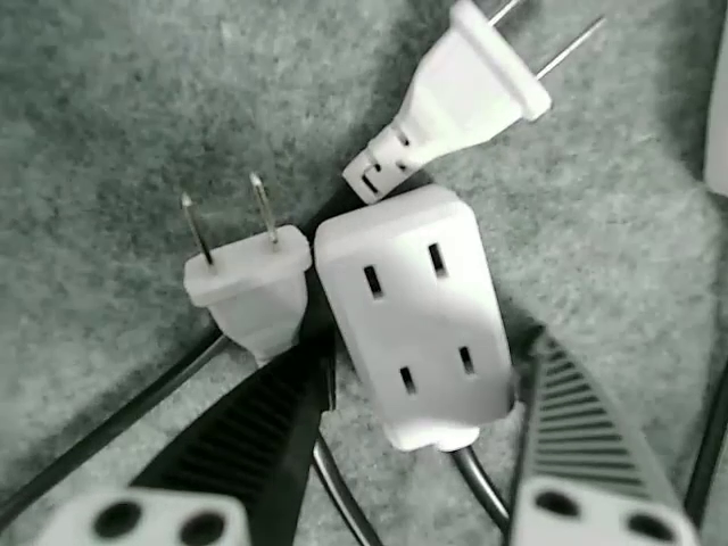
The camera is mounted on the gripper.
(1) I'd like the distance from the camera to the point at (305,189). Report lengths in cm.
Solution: It's roughly 10 centimeters from the lens.
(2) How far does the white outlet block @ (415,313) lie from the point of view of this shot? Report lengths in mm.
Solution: The camera is 96 millimeters from the white outlet block @ (415,313).
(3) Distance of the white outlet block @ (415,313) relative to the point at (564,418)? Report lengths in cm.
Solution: Around 3 centimeters.
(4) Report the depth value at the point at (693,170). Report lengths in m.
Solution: It's about 0.10 meters away.
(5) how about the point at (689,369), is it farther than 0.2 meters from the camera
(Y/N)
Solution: N.
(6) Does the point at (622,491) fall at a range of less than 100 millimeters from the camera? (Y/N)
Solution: Y.
